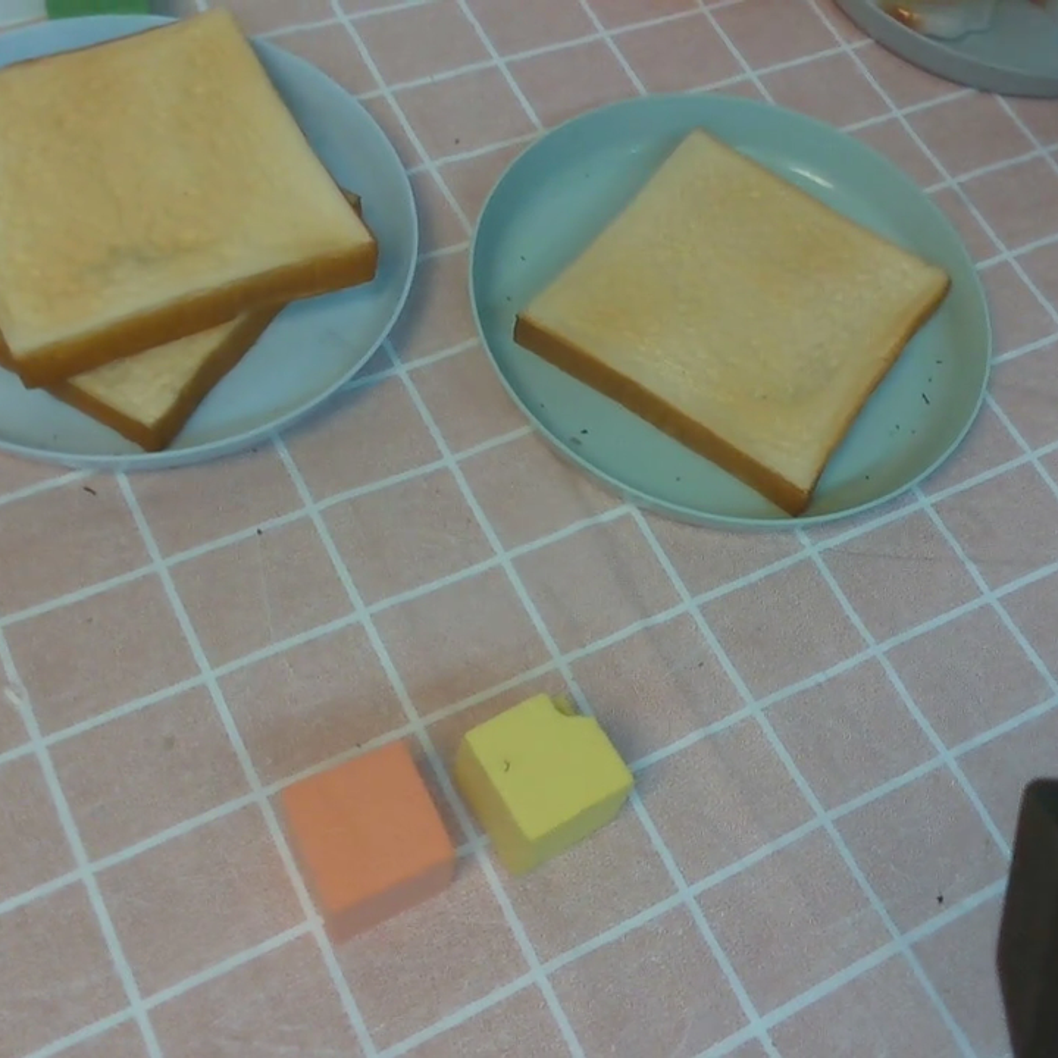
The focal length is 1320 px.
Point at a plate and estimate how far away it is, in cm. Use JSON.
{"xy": [578, 174], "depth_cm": 50.9}
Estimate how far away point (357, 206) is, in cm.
45.7
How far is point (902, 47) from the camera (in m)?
0.583
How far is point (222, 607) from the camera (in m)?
0.399
